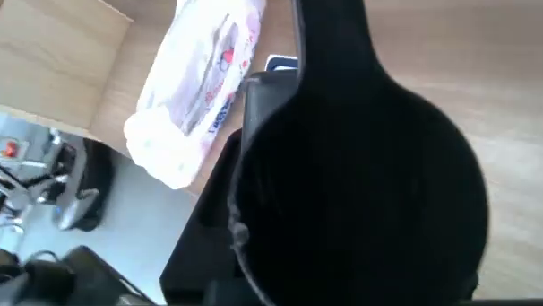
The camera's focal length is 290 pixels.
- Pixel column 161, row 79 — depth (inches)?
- 20.9 inches
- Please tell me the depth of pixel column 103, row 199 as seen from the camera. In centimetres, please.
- 181.2 centimetres
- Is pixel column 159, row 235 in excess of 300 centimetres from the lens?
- No
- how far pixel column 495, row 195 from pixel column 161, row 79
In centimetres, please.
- 51.6 centimetres
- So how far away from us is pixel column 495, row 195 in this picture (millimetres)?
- 293 millimetres
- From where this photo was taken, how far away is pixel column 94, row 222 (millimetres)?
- 1777 millimetres
